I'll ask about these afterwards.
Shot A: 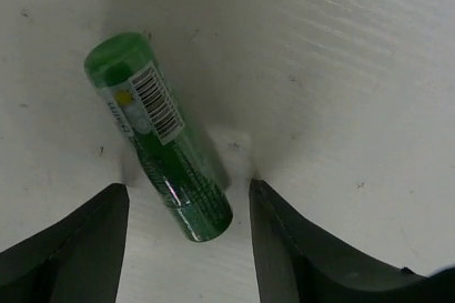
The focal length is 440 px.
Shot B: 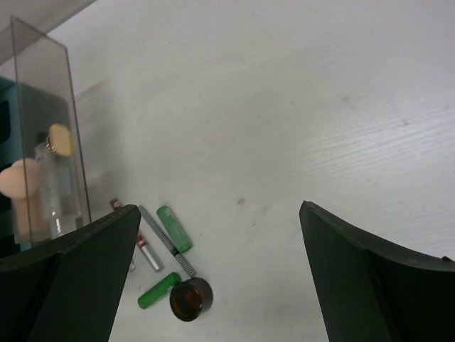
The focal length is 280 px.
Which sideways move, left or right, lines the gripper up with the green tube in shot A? Left.
